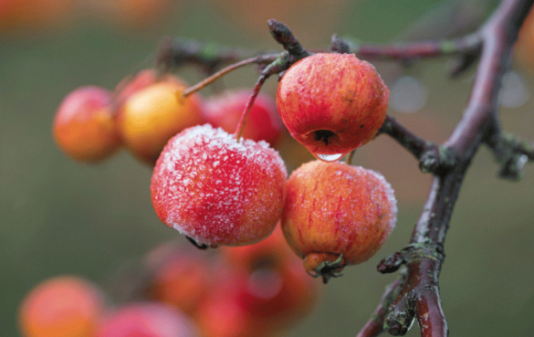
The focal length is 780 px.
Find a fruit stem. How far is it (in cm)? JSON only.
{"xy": [216, 76], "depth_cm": 17.2}
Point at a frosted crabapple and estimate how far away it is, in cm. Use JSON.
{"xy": [218, 187], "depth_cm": 16.2}
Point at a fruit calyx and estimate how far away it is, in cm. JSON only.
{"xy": [324, 265], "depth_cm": 16.6}
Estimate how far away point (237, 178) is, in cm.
16.3
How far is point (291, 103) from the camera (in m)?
0.152
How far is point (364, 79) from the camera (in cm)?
14.9
